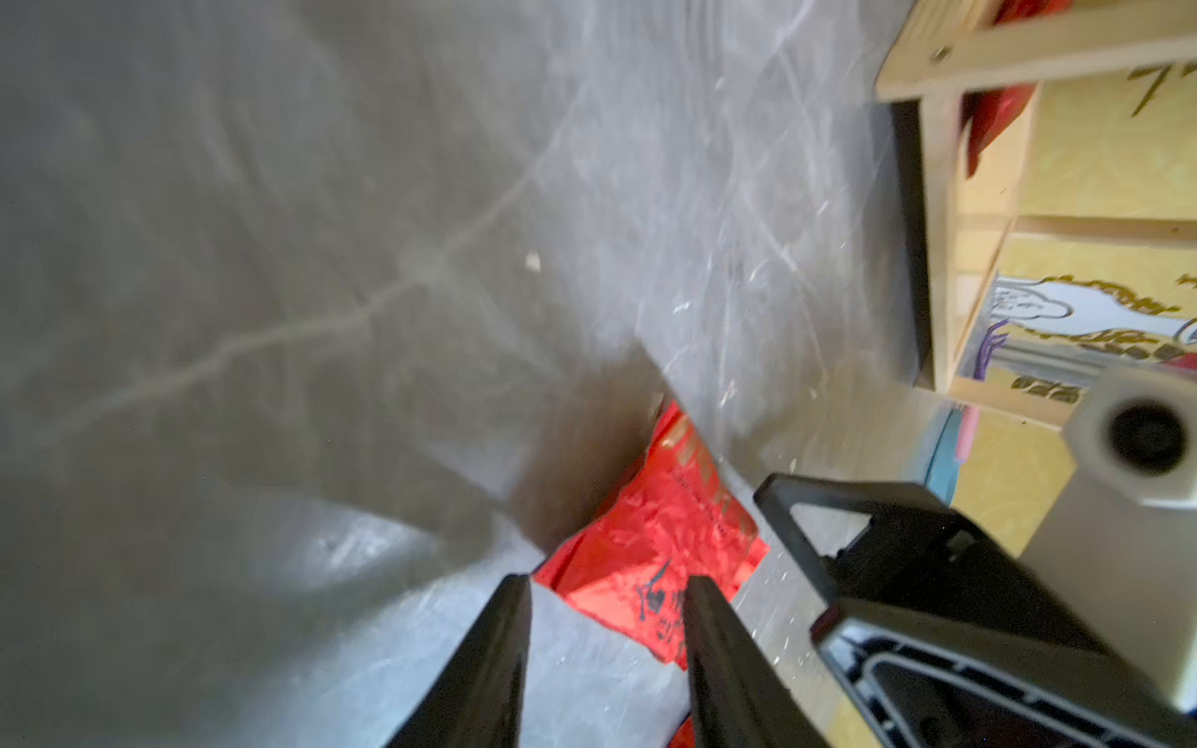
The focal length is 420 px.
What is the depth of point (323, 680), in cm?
8.4
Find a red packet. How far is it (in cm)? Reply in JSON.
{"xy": [675, 528], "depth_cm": 12.1}
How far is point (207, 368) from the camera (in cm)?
6.0
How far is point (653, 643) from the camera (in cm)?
12.6
